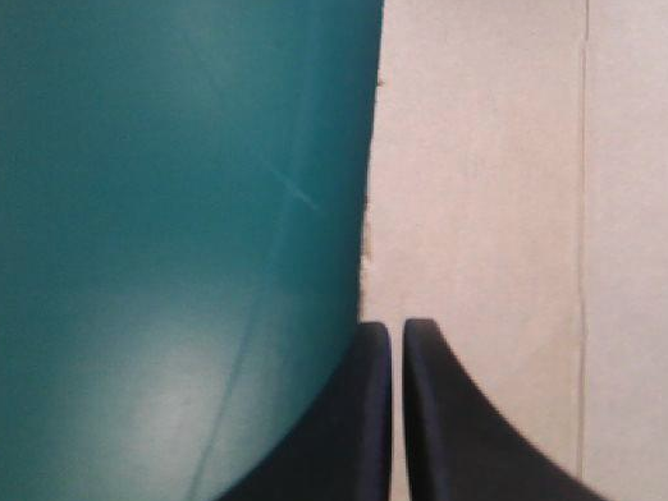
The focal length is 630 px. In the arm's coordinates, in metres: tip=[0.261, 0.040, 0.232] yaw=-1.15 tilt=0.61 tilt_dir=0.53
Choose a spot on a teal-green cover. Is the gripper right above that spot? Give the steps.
Teal-green cover: pixel (181, 72)
Spot straight below the gripper: (426, 360)
Offset right in the image: about -0.119 m
Offset up in the image: about 0.146 m
Image right, in the arm's axes = (cos(yaw), sin(yaw)) = (cos(-1.15), sin(-1.15)) = (0.408, -0.913)
Image up, in the arm's axes = (-sin(yaw), cos(yaw)) = (0.913, 0.408)
Move = offset right * image right + offset up * image up = -0.119 * (0.408, -0.913) + 0.146 * (0.913, 0.408) = (0.085, 0.168) m
Target = tip + move = (0.261, 0.040) + (0.085, 0.168) = (0.346, 0.208) m
Length of the move = sqrt(0.085^2 + 0.168^2) = 0.188 m
Lined up (within 0.02 m)? 0.188 >= 0.02, so no
